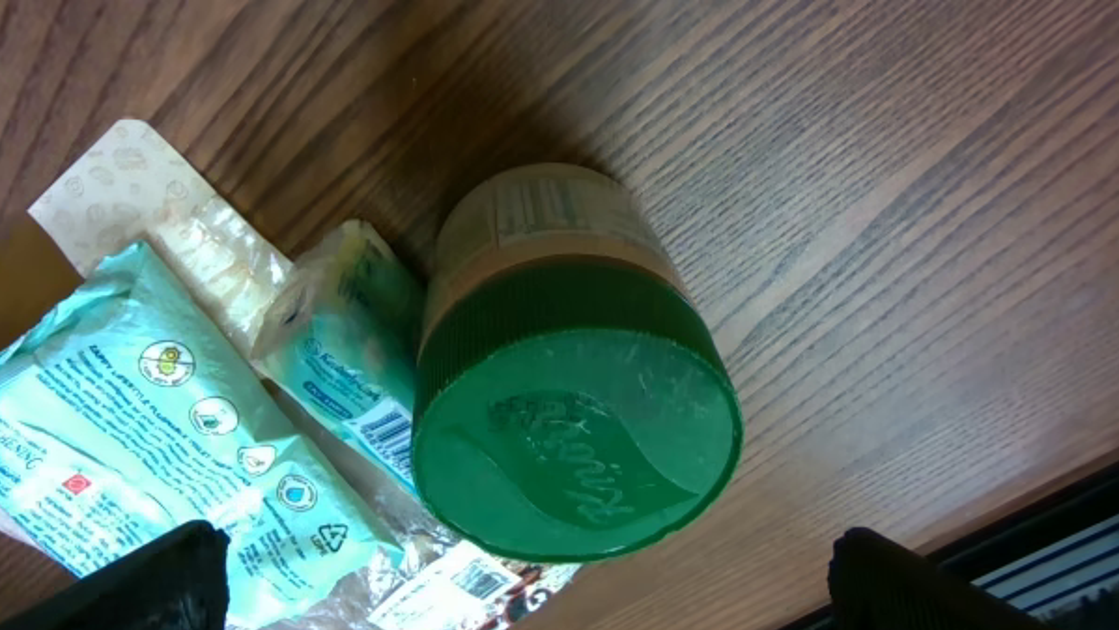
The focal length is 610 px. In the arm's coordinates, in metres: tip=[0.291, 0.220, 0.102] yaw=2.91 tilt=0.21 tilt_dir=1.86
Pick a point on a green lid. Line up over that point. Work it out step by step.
Green lid: at (578, 421)
Spot straight below the gripper: (527, 440)
Offset right in the image: about 0.010 m
Offset up in the image: about 0.003 m
Image right, in the arm's axes = (cos(yaw), sin(yaw)) = (cos(2.91), sin(2.91)) = (-0.973, 0.230)
Image up, in the arm's axes = (-sin(yaw), cos(yaw)) = (-0.230, -0.973)
Move = offset right * image right + offset up * image up = 0.010 * (-0.973, 0.230) + 0.003 * (-0.230, -0.973) = (-0.010, -0.001) m
Goal = tip + move = (0.291, 0.220) + (-0.010, -0.001) = (0.281, 0.219) m
Distance to move = sqrt((-0.010)^2 + (-0.001)^2) = 0.010 m
Lined up already (within 0.02 m)? 0.010 < 0.02, so yes
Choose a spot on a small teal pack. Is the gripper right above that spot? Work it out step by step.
Small teal pack: at (126, 438)
Spot straight below the gripper: (527, 440)
Offset right in the image: about -0.109 m
Offset up in the image: about -0.038 m
Image right, in the arm's axes = (cos(yaw), sin(yaw)) = (cos(2.91), sin(2.91)) = (-0.973, 0.230)
Image up, in the arm's axes = (-sin(yaw), cos(yaw)) = (-0.230, -0.973)
Move = offset right * image right + offset up * image up = -0.109 * (-0.973, 0.230) + (-0.038) * (-0.230, -0.973) = (0.115, 0.012) m
Goal = tip + move = (0.291, 0.220) + (0.115, 0.012) = (0.406, 0.232) m
Distance to move = sqrt(0.115^2 + 0.012^2) = 0.116 m
Lined up (within 0.02 m)? 0.116 >= 0.02, so no
